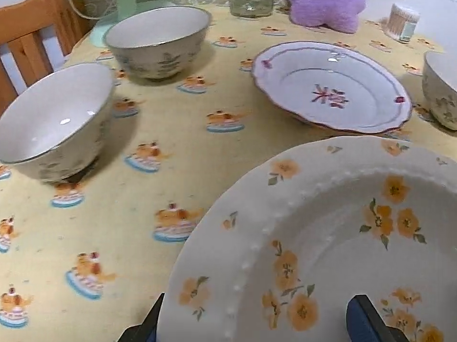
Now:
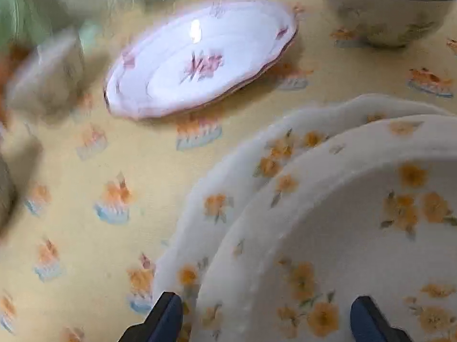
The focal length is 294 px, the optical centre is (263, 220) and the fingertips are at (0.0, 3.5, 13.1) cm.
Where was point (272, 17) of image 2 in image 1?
[388, 81]
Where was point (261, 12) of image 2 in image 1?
[378, 72]
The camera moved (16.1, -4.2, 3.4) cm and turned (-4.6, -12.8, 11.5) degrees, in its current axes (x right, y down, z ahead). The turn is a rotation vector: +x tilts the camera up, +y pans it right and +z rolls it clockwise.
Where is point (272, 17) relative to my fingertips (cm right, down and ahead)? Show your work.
In image 1: (388, 81)
Lens distortion: too large to triangulate
Depth ≈ 21.2 cm
Right of the camera ≈ 0.8 cm
Down from the camera ≈ -17.7 cm
From the fingertips = (right, down, depth) - fingertips = (0.8, -17.7, 21.2) - (0.0, 3.5, 13.1) = (0.8, -21.2, 8.1) cm
Between the fingers? no
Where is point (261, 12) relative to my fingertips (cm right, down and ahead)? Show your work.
In image 1: (378, 72)
Lens distortion: too large to triangulate
Depth ≈ 22.2 cm
Right of the camera ≈ -0.2 cm
Down from the camera ≈ -19.3 cm
From the fingertips = (right, down, depth) - fingertips = (-0.2, -19.3, 22.2) - (0.0, 3.5, 13.1) = (-0.2, -22.8, 9.1) cm
Between the fingers? no
